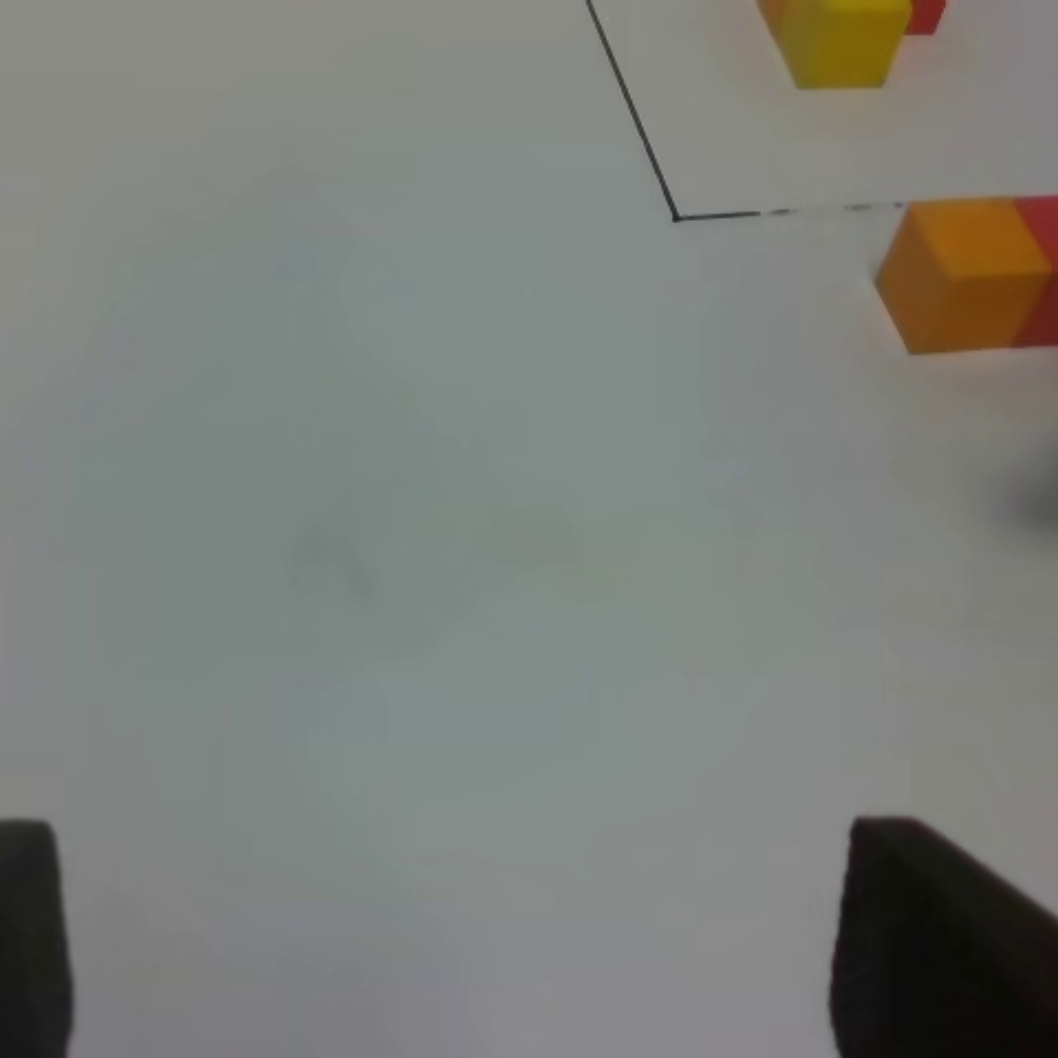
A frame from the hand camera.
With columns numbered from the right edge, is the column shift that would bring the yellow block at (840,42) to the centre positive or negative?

Positive.

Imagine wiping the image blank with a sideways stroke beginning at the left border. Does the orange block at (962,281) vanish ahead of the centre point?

No.

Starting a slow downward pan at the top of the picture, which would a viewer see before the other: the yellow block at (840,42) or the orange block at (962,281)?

The yellow block.

